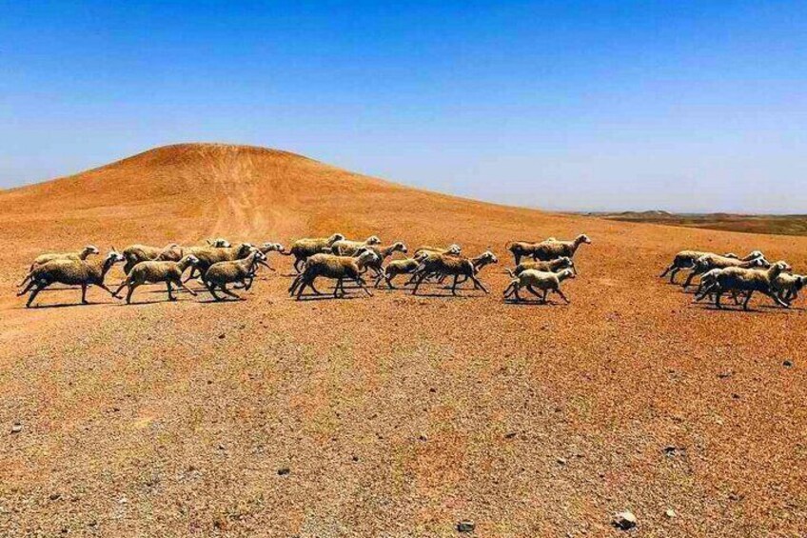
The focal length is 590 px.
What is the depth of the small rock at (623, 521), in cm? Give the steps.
Endpoints: (612, 521), (637, 521)
Physical size ≈ 30.1 cm
Size in pixels = 637 − 612 = 25 px
Depth = focal length × physical size / size in pixels = 590 × 30.1 / 25 = 710.4 cm
